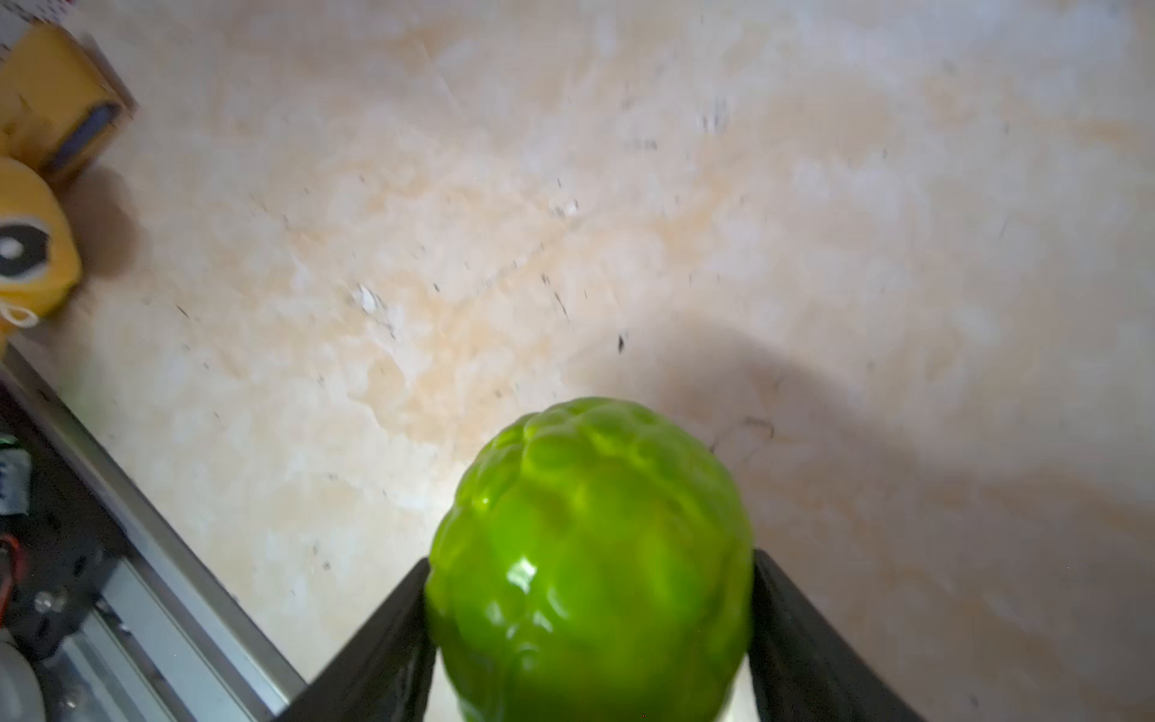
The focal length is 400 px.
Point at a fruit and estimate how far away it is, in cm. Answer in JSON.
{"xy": [591, 577], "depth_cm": 6.4}
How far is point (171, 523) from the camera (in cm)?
22.4
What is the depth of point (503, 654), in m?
0.066
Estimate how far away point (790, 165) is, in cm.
18.4
